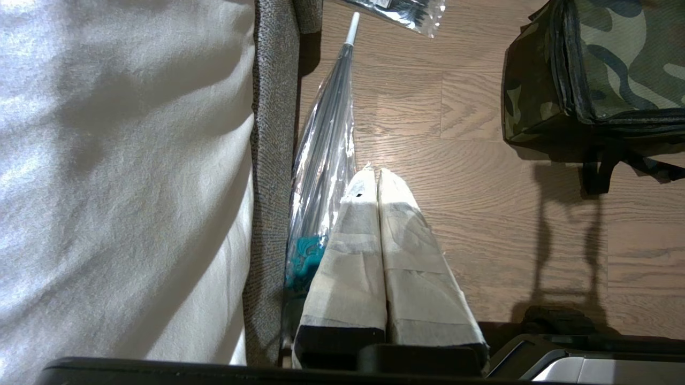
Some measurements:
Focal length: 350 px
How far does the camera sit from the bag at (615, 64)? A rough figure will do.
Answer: about 47 centimeters
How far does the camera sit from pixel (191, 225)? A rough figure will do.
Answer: about 19 centimeters
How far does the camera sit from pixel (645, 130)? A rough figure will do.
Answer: about 47 centimeters
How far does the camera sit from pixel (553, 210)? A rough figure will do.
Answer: about 63 centimeters
